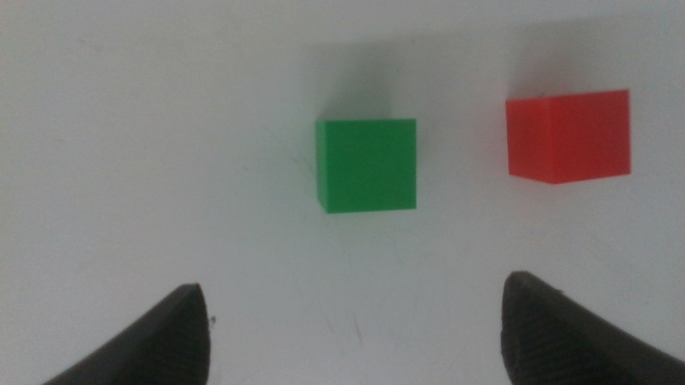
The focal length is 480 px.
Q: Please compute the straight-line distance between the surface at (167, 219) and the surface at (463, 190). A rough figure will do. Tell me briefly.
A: Around 18 centimeters.
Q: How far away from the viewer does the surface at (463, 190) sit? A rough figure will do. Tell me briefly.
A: 31 centimeters or so.
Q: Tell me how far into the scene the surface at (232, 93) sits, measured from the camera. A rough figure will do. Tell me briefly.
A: Looks like 28 centimeters.
